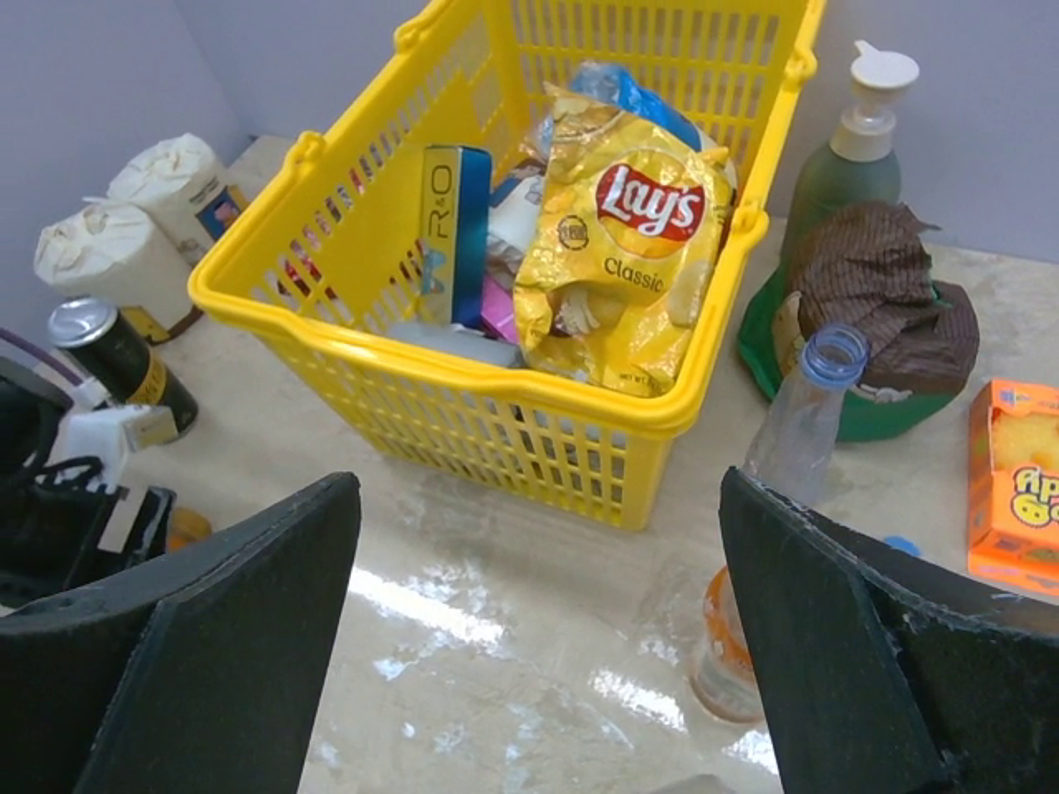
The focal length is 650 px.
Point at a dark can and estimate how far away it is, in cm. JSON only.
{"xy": [90, 330], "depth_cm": 52.5}
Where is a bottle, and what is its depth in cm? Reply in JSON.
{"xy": [851, 169], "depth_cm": 53.4}
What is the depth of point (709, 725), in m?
0.442
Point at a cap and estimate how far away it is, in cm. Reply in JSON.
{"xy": [884, 75], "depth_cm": 48.2}
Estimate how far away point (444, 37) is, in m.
0.559
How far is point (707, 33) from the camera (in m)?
0.572
